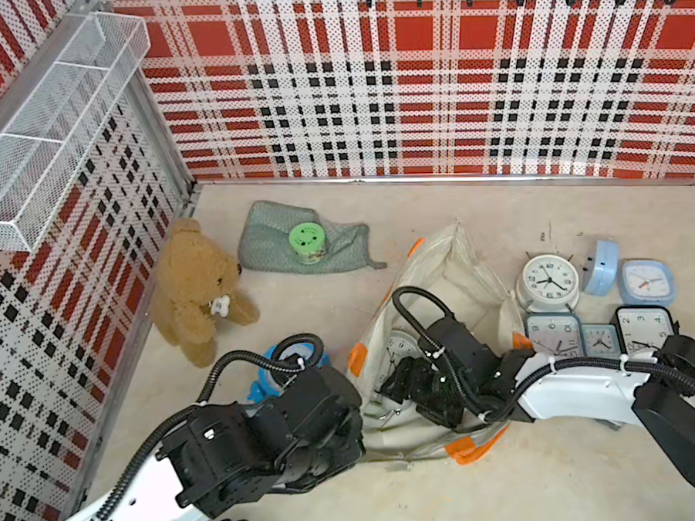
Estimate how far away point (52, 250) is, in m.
0.849
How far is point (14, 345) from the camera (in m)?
0.768
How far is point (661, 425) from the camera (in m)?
0.478
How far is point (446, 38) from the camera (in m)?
1.017
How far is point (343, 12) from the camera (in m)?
0.973
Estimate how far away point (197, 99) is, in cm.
111.1
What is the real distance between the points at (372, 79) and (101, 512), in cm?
84.0
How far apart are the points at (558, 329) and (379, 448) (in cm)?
35.6
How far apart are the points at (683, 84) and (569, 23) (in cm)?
27.5
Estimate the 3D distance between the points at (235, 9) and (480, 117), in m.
0.498
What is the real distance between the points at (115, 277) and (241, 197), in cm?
30.6
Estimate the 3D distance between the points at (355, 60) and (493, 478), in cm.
75.6
